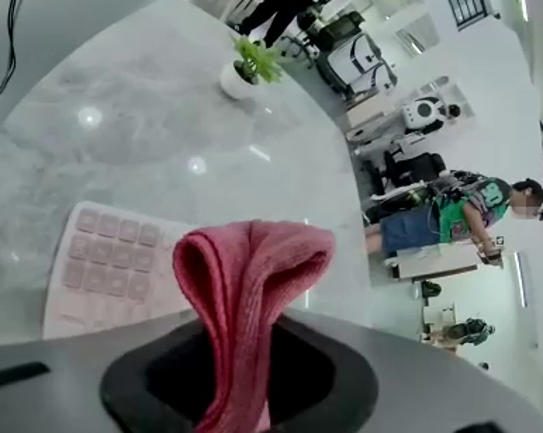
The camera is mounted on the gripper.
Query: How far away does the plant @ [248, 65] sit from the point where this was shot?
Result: Estimated at 26.9 cm.
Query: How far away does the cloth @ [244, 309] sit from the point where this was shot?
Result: Estimated at 7.2 cm.
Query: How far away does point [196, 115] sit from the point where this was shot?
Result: Estimated at 25.2 cm.
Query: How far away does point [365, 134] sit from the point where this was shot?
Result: Estimated at 291.7 cm.
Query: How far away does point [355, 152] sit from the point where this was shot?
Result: Estimated at 303.8 cm.
